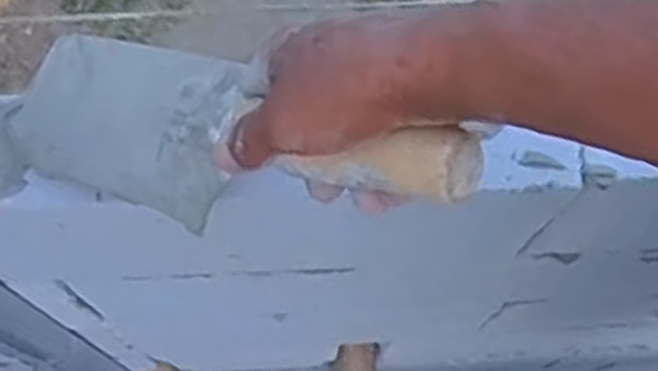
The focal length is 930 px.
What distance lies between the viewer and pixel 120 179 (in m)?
0.526

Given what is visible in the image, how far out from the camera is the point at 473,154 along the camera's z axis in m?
0.396

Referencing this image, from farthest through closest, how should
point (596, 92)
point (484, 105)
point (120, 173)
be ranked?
point (120, 173)
point (484, 105)
point (596, 92)

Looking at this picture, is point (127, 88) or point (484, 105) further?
point (127, 88)

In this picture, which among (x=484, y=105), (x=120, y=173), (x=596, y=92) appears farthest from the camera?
(x=120, y=173)

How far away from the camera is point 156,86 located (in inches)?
21.23

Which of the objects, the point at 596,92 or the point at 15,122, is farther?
the point at 15,122

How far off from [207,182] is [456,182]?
165mm

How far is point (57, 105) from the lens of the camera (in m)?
0.541

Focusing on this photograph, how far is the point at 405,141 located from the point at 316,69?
48 mm

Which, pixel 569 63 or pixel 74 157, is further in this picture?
pixel 74 157

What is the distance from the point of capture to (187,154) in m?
0.515

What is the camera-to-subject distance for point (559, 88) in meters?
0.337

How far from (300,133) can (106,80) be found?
19.6cm

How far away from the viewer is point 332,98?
0.377 m

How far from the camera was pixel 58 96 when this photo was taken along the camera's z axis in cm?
54.2

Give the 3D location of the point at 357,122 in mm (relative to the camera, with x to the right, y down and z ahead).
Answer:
(12, -25, 383)

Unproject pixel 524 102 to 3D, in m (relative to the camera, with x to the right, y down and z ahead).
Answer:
(0.074, -0.031, 0.352)

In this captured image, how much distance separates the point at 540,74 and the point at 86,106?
0.294 meters

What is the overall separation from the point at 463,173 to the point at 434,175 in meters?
0.015

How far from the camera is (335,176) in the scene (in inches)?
16.68

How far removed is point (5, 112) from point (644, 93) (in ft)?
1.245

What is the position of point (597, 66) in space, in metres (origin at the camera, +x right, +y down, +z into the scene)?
(0.093, -0.041, 0.325)
